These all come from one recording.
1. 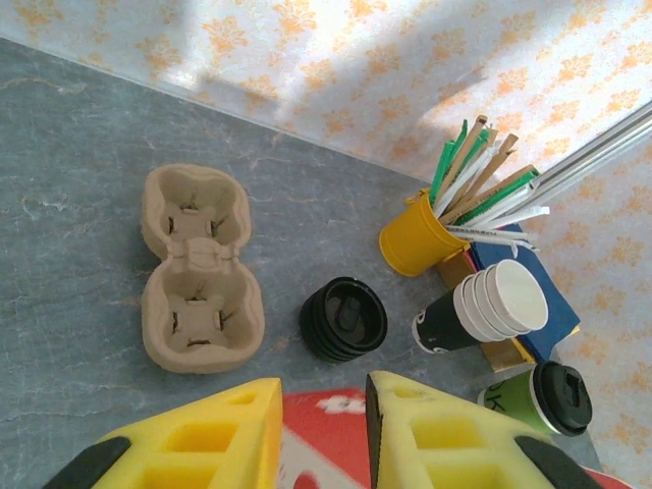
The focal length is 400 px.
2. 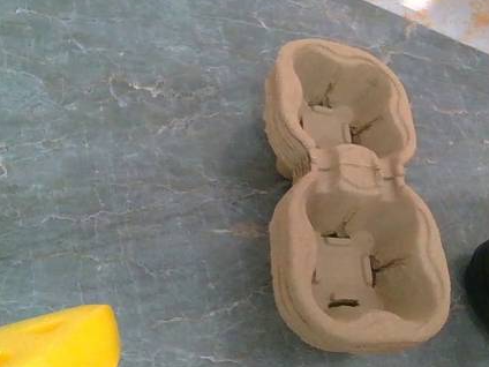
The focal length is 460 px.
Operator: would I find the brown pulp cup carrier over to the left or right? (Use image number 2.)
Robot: right
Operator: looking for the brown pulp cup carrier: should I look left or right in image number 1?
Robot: left
